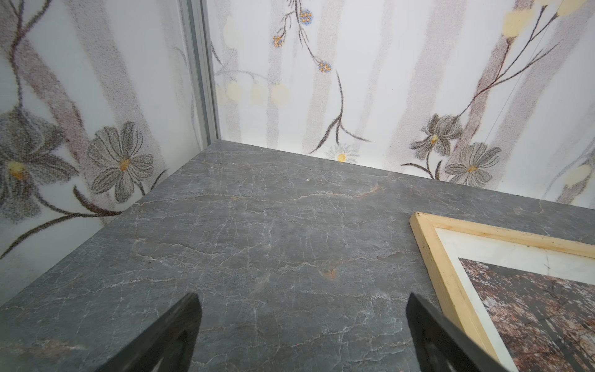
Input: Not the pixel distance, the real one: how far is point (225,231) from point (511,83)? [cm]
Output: approximately 54.6cm
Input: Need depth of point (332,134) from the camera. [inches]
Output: approximately 18.5in
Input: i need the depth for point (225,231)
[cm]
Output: approximately 26.9cm
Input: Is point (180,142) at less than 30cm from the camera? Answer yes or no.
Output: no
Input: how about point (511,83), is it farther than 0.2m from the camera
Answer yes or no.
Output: yes
